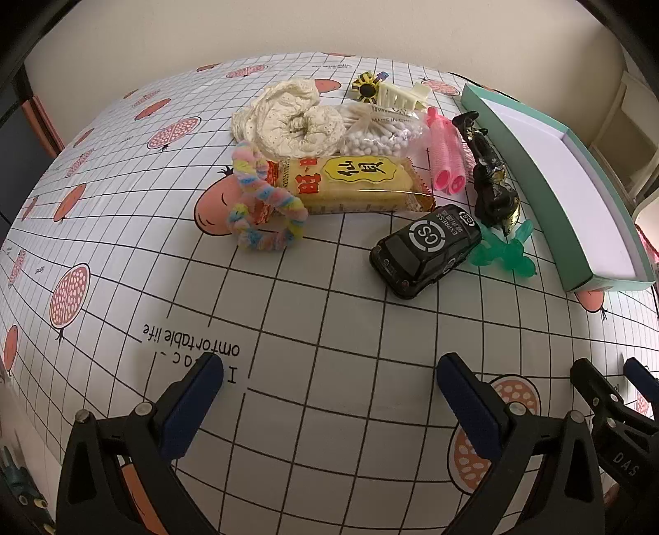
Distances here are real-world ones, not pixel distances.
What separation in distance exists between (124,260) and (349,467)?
19.7 centimetres

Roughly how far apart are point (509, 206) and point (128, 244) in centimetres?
27.5

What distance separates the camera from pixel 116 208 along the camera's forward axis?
0.171 meters

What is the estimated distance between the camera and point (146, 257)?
0.472 ft

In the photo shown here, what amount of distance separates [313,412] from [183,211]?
160 millimetres

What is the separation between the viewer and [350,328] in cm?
12.0

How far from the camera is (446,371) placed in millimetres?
98

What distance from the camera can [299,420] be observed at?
101 mm

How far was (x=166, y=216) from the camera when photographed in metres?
0.159

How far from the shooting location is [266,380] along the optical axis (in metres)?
0.109

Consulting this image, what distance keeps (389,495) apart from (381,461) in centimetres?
1.9

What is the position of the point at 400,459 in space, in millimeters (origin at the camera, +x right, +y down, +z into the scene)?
(33, 80, 91)

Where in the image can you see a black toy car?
[424,250]

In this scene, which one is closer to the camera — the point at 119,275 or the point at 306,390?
the point at 306,390

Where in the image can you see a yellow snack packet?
[355,185]

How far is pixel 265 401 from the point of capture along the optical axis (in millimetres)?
105

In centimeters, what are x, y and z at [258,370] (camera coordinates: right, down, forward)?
(-3.2, 4.1, 11.1)
